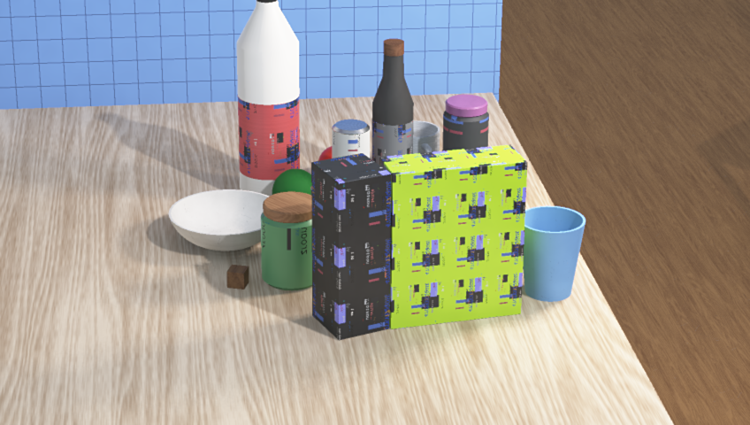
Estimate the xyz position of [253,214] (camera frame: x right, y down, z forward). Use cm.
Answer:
(-17.1, 0.3, 252.9)

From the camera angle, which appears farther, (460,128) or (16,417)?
(460,128)

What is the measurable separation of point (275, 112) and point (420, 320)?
0.450 m

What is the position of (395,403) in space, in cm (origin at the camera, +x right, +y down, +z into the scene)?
(2.4, 22.0, 207.5)

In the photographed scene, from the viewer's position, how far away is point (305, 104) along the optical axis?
299.8 cm

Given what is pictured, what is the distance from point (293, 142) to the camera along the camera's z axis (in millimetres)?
2582

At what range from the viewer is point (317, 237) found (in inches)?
87.39

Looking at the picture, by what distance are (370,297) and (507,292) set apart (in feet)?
0.594

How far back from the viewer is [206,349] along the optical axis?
7.195 ft

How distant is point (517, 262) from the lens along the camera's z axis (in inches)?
88.83

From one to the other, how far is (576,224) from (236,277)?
17.56 inches

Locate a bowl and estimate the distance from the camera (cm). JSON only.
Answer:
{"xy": [219, 219], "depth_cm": 253.1}

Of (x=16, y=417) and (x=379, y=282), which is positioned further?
(x=379, y=282)

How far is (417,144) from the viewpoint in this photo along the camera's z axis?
2.653 meters

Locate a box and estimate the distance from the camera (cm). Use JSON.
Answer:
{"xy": [455, 235], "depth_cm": 221.7}

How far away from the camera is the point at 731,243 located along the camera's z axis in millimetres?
3985

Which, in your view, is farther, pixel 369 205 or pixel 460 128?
pixel 460 128

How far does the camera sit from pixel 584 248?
12.967 feet

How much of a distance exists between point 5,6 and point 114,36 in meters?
0.180
